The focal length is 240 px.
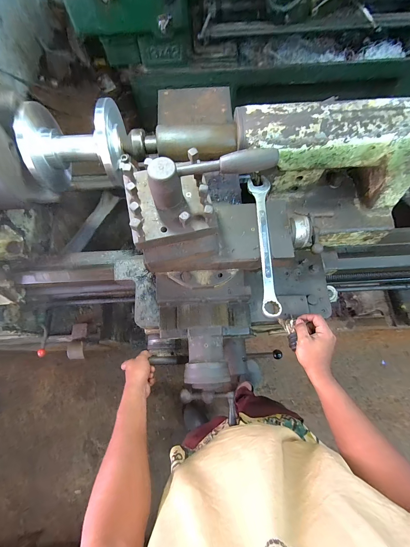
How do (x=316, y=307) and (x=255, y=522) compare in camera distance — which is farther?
(x=316, y=307)

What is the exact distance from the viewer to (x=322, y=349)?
46.8 centimetres

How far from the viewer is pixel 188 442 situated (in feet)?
2.000

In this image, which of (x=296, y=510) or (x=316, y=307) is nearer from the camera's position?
(x=296, y=510)

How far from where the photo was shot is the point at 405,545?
19.8 centimetres

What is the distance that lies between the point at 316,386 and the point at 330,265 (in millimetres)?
313

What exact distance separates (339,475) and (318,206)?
1.851 feet

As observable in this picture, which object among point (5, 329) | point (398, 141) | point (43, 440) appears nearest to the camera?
point (398, 141)

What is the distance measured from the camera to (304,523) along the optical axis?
228 millimetres

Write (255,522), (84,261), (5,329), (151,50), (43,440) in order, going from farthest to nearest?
(151,50) → (43,440) → (5,329) → (84,261) → (255,522)

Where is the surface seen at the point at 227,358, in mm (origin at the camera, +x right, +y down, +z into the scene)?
(66, 257, 709)

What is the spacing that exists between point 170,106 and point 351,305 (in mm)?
1291

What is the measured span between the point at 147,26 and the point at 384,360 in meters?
2.288

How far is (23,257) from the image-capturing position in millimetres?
672

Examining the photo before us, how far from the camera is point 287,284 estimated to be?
607 mm

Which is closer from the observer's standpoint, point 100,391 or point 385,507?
point 385,507

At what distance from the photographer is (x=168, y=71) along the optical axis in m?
1.640

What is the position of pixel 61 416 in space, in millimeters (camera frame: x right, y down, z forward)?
(-828, 828, 1326)

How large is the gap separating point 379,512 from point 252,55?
7.336 ft

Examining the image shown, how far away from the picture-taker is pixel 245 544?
0.211 m

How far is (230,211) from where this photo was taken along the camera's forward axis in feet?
1.777

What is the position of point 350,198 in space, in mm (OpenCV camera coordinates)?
(378, -191, 648)

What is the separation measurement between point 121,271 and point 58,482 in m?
1.408
